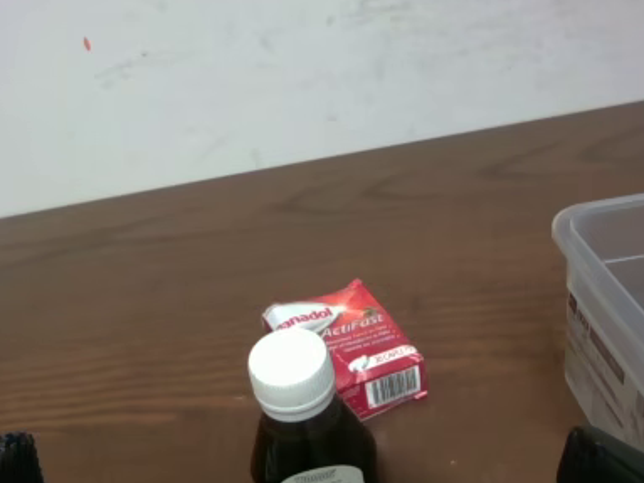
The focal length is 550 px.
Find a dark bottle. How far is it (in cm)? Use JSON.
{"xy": [313, 453], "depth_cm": 20.6}
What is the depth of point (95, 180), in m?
0.63
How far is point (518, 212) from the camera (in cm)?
44.8
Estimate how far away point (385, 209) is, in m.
0.49
